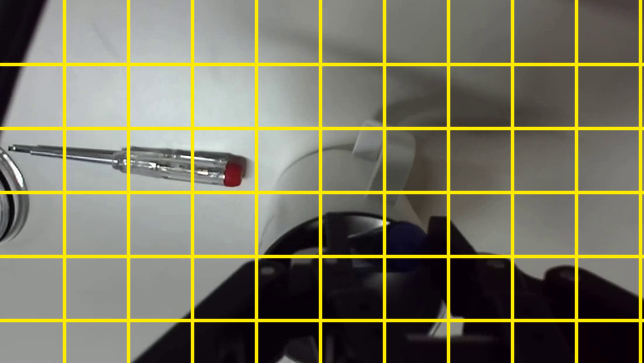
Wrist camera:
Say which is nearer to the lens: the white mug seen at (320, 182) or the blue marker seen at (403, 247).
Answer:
The blue marker.
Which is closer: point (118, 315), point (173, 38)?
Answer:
Point (173, 38).
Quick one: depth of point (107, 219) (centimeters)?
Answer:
Approximately 27.1 cm.
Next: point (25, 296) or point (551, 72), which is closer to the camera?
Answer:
Point (551, 72).
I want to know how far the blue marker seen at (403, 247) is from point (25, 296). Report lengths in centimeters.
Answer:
Approximately 27.3 cm.
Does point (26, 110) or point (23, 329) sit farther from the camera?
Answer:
Point (23, 329).
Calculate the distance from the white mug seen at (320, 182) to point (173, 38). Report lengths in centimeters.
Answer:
Approximately 11.6 cm.
